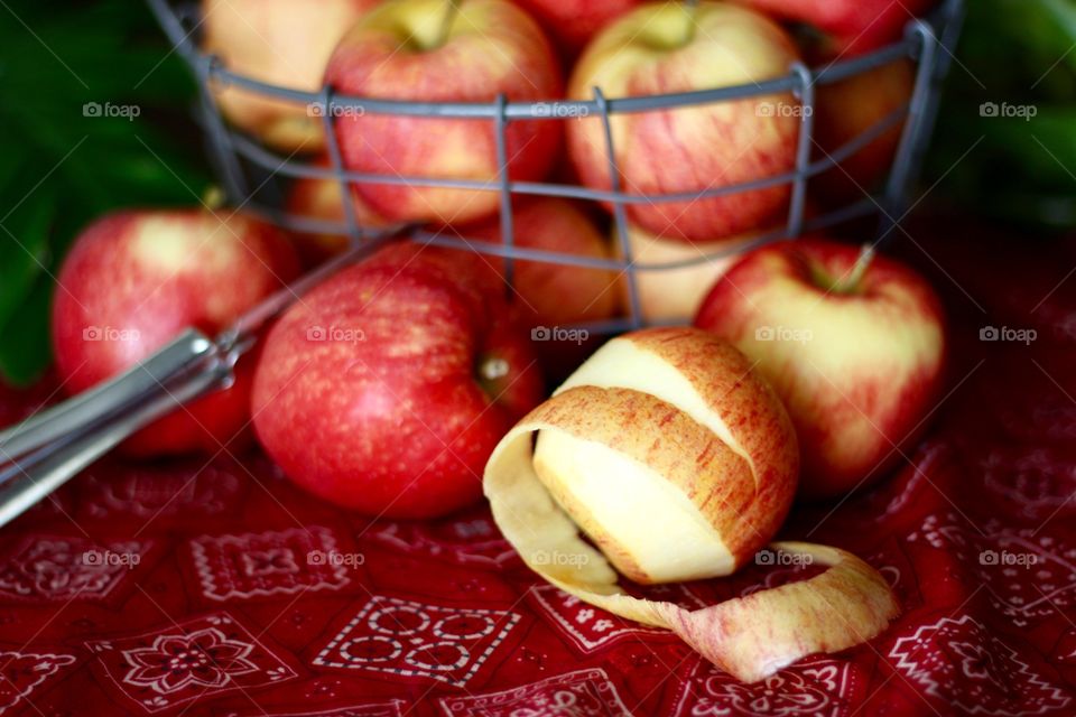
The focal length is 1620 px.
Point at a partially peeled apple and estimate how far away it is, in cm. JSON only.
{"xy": [676, 502], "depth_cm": 39.7}
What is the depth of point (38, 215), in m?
0.556
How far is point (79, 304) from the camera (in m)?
0.495
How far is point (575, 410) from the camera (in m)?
0.407
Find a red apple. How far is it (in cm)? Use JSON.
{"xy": [393, 383], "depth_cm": 43.5}
